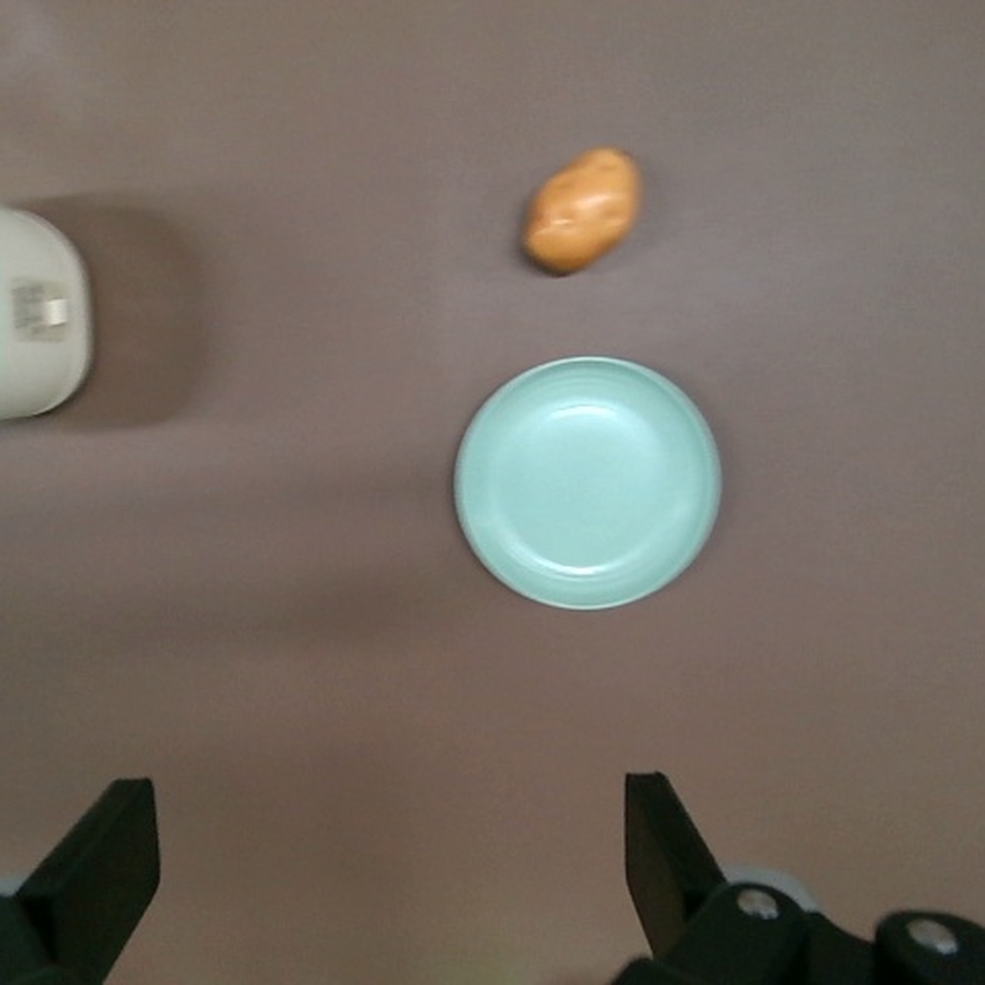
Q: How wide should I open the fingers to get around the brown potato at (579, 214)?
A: 2.5 inches.
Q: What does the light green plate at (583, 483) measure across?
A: 8.0 inches.
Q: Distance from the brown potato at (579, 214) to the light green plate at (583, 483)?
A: 8.0 inches.
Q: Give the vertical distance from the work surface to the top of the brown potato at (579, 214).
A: 1.9 inches.
